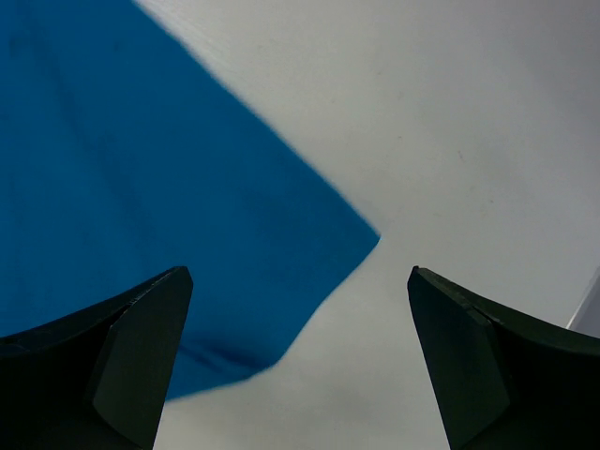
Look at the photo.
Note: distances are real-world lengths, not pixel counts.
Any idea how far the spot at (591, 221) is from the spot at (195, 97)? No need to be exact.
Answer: 34 centimetres
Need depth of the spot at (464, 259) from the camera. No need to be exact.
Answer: 29 centimetres
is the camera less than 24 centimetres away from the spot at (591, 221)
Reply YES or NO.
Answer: NO
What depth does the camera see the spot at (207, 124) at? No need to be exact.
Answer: 23 centimetres
